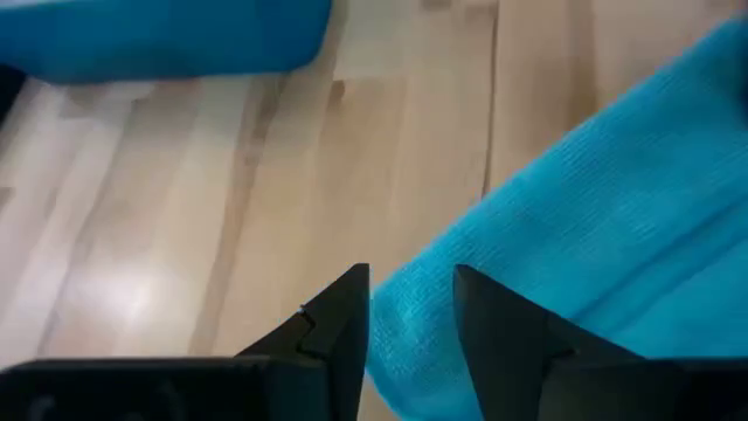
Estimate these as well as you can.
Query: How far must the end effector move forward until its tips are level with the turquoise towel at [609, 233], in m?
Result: 0.022 m
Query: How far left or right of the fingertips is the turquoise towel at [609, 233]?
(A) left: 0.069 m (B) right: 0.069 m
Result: B
